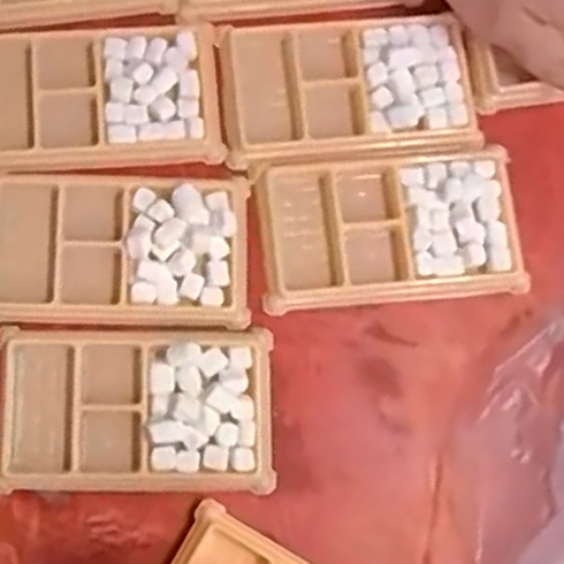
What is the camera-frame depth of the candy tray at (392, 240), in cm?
44.3
